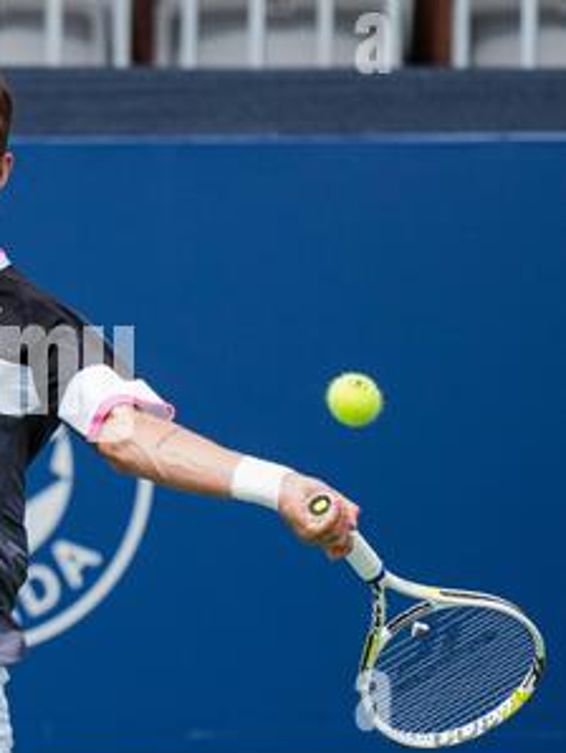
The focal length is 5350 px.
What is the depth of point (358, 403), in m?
10.414
